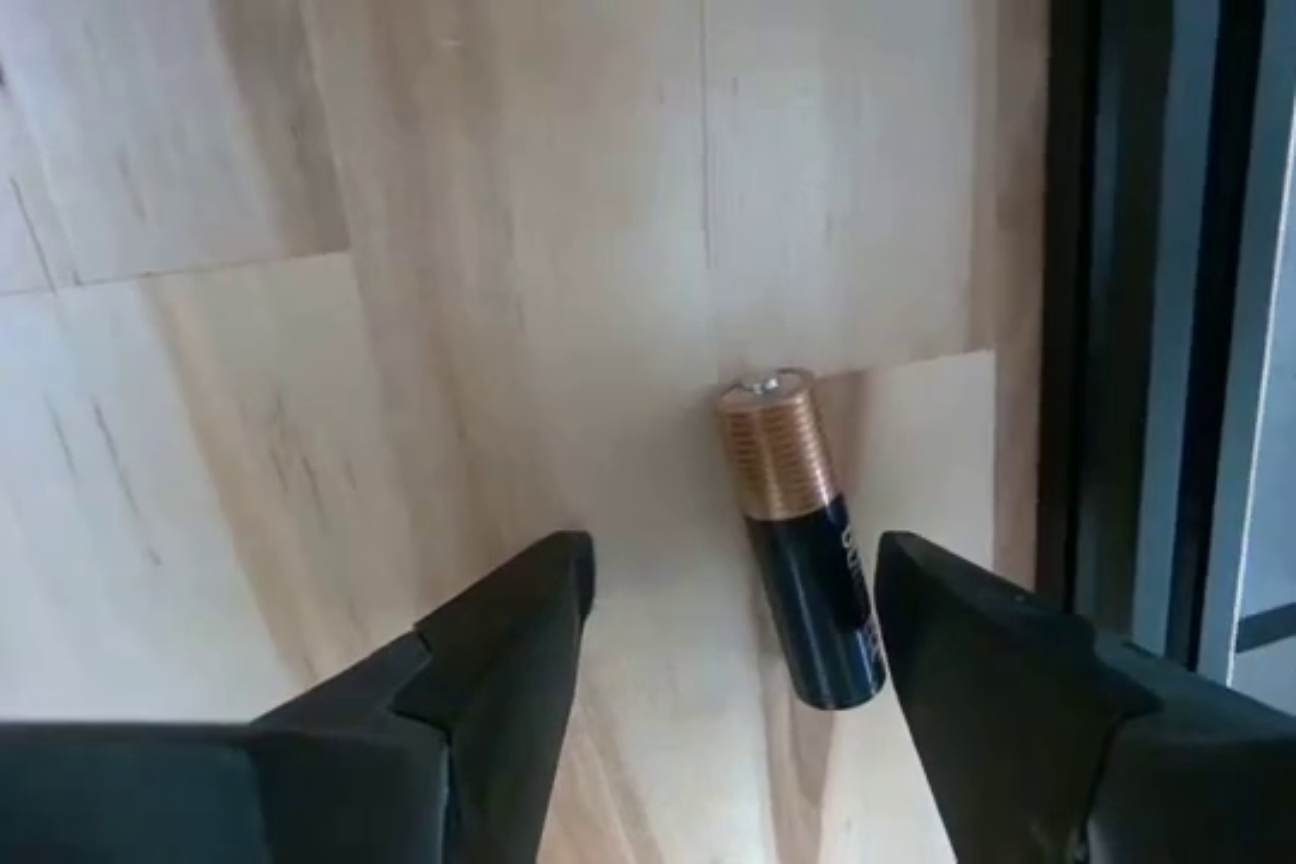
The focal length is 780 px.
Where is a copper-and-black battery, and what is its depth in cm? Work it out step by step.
Position in the image: (800, 538)
Endpoints: (758, 376), (848, 709)
Size in pixels = √((848 - 758)² + (709 - 376)²) = 345 px
Real size ≈ 4.9 cm
Distance = focal length × real size / size in pixels = 780 × 4.9 / 345 = 11.1 cm
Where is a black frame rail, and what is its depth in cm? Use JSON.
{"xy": [1117, 361], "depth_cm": 11.4}
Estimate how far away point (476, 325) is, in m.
0.099
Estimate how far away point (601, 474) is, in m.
0.107
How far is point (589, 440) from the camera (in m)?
0.106
